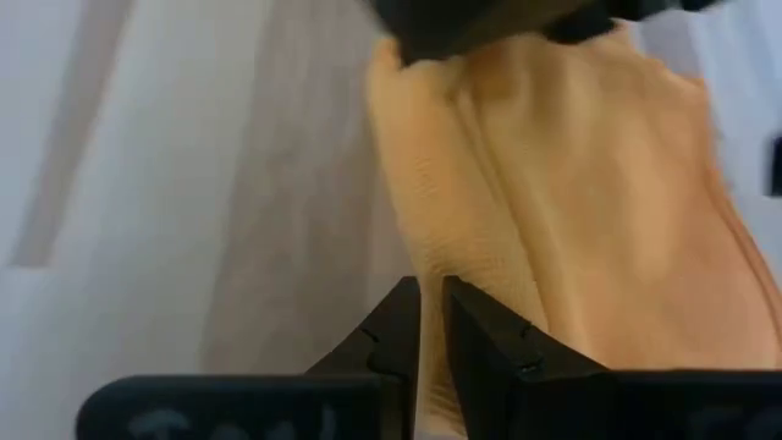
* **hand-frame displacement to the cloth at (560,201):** Right 2 inches, up 0 inches, forward 2 inches.
